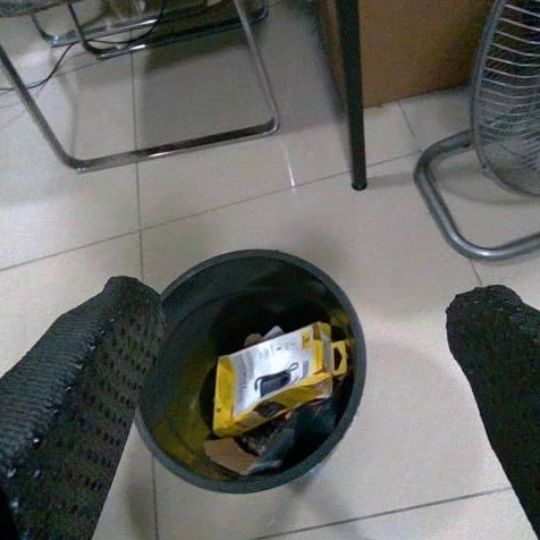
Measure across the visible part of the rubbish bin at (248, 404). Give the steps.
Actual size ≈ 24.5 cm
Endpoints: (229, 491), (282, 253)
Size in pixels = √((282 − 229)² + (491 − 253)²) = 244 px
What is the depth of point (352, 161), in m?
0.76
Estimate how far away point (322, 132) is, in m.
0.89
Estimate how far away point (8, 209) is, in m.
0.97
